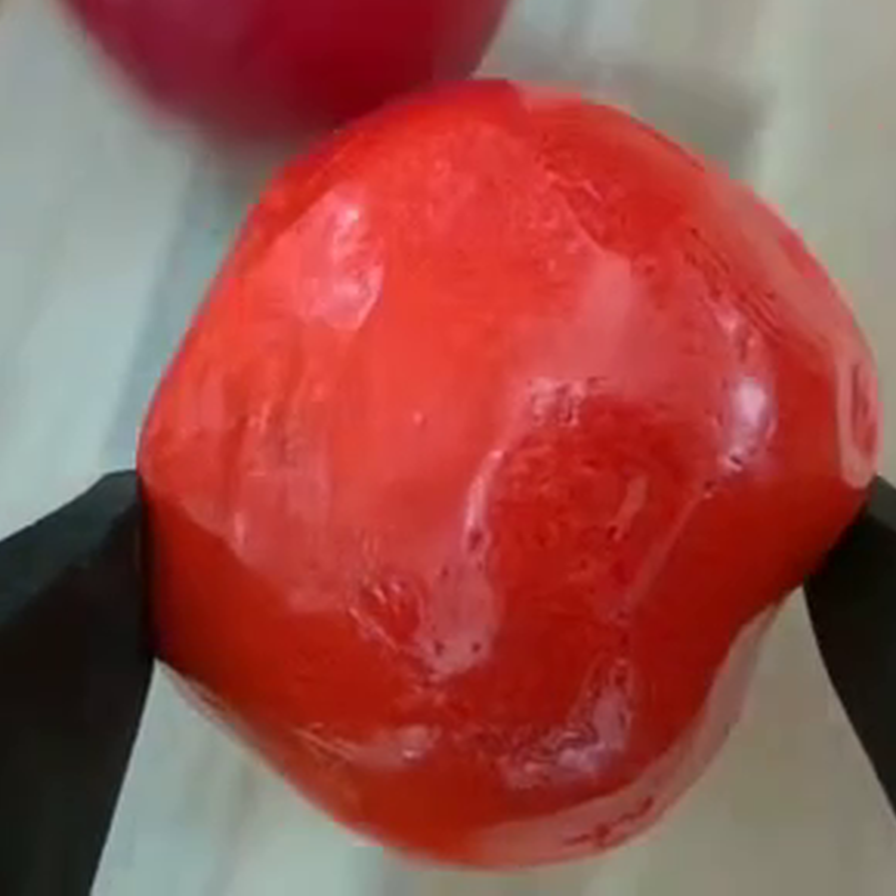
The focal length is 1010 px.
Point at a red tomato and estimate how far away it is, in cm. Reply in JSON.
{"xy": [502, 464], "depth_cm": 7.9}
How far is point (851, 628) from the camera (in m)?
0.10
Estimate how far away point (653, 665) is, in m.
0.08
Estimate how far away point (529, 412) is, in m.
0.08
